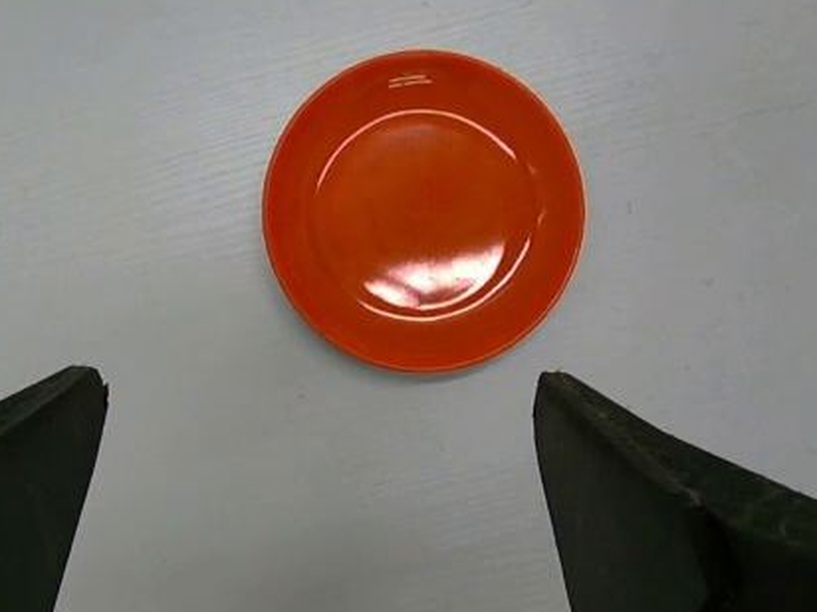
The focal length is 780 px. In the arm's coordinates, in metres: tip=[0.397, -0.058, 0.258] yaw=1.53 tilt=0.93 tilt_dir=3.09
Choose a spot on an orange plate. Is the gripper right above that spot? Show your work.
Orange plate: pixel (425, 203)
Where the gripper would land: (330, 357)
Offset right in the image ≈ 0.046 m
Offset up in the image ≈ 0.075 m
Image right, in the arm's axes = (cos(yaw), sin(yaw)) = (cos(1.53), sin(1.53)) = (0.041, 0.999)
Image up, in the arm's axes = (-sin(yaw), cos(yaw)) = (-0.999, 0.041)
Move = offset right × image right + offset up × image up = 0.046 × (0.041, 0.999) + 0.075 × (-0.999, 0.041) = (-0.073, 0.049) m
Target = tip + move = (0.397, -0.058) + (-0.073, 0.049) = (0.324, -0.009) m
Length of the move = √((-0.073)² + 0.049²) = 0.088 m
Lined up (within 0.02 m)? 0.088 ≥ 0.02, so no
